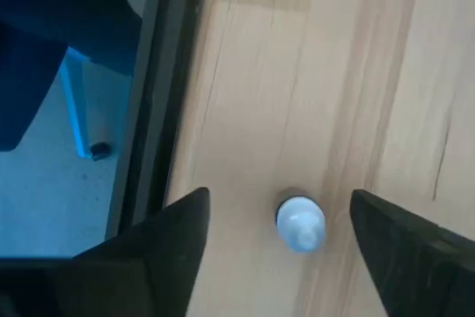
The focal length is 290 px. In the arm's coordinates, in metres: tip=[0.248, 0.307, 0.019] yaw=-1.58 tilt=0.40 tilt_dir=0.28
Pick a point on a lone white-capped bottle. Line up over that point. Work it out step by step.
Lone white-capped bottle: pixel (301, 224)
Going straight down, the gripper lands at: (283, 200)
Gap right in the picture ≈ 0.007 m
Gap up in the picture ≈ -0.006 m
Picture right, in the arm's axes = (cos(yaw), sin(yaw)) = (cos(-1.58), sin(-1.58)) = (-0.009, -1.000)
Picture up, in the arm's axes = (-sin(yaw), cos(yaw)) = (1.000, -0.009)
Move = gap right × picture right + gap up × picture up = 0.007 × (-0.009, -1.000) + (-0.006) × (1.000, -0.009) = (-0.006, -0.007) m
Goal = tip + move = (0.248, 0.307) + (-0.006, -0.007) = (0.242, 0.300) m
Distance to move = √((-0.006)² + (-0.007)²) = 0.009 m
Lined up before the move (within 0.02 m)? 0.009 < 0.02, so yes
